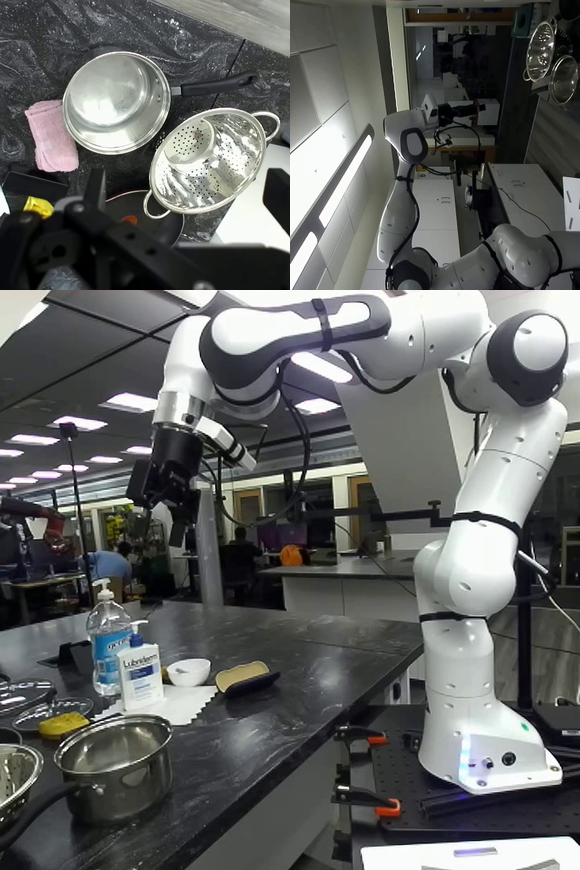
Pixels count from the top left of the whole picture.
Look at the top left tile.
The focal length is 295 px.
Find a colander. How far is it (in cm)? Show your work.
Pixel: (222, 176)
Endpoints: (162, 141), (249, 184)
Size in the image = sqrt((249 - 162)^2 + (184 - 141)^2) = 97 px
True size ≈ 18.9 cm
Distance from the camera = focal length * true size / size in the image = 295 * 18.9 / 97 = 57.5 cm
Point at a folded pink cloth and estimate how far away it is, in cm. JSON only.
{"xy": [54, 138], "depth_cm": 55.3}
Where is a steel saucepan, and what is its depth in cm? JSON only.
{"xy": [115, 100], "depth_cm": 56.9}
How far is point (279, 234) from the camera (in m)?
0.984
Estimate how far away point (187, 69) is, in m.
0.585
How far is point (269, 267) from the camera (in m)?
0.087
